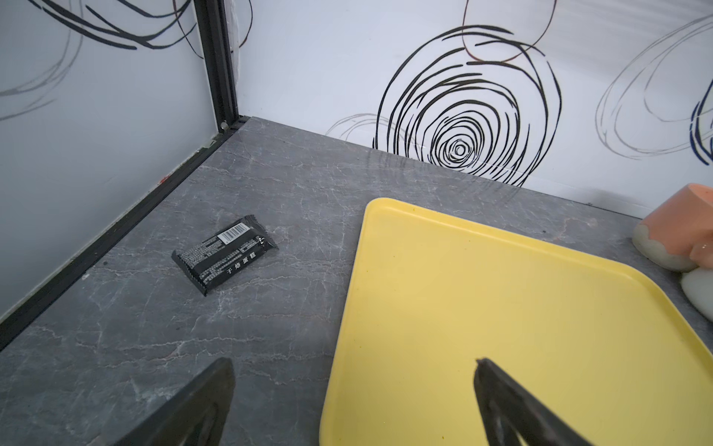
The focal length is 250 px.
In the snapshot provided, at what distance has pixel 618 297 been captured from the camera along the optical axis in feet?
0.992

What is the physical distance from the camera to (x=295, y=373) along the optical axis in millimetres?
185

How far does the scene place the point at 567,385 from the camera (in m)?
0.216

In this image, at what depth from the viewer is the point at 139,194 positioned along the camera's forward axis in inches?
12.17

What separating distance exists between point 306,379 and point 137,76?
36.0 cm

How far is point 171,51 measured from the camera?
1.078ft

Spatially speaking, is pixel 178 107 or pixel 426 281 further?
pixel 178 107

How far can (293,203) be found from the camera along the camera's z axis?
30.8 cm

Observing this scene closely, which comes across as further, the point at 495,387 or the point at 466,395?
the point at 466,395

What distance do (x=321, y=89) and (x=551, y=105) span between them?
0.387 m

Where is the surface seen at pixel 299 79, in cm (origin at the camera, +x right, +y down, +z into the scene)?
(-9.5, -24.1, 43.5)

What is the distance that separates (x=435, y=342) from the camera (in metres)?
0.220

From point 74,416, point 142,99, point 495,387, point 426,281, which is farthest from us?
point 142,99

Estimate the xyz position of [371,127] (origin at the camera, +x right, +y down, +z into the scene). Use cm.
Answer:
(3.4, -17.5, 46.6)

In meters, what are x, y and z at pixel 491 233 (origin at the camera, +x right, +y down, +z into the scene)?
(0.182, 0.008, 0.331)

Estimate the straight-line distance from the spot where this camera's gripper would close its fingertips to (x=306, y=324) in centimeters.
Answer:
12.6

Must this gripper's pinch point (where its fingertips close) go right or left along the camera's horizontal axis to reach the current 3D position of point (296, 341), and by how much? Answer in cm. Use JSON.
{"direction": "left", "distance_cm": 4.5}

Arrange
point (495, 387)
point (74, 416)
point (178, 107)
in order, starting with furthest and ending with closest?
point (178, 107), point (74, 416), point (495, 387)

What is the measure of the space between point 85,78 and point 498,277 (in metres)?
0.466

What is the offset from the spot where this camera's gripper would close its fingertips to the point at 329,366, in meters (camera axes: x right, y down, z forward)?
(-0.018, 0.050, 0.099)

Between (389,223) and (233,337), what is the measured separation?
0.200 meters

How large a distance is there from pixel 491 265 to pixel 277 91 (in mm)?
436

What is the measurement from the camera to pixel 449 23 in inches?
14.46

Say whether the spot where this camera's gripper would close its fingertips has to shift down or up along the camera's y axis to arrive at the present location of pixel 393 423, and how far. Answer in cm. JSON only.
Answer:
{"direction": "down", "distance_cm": 7.7}

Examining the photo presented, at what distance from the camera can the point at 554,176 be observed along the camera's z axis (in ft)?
1.571

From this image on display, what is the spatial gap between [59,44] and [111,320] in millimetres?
228

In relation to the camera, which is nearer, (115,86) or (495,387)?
(495,387)
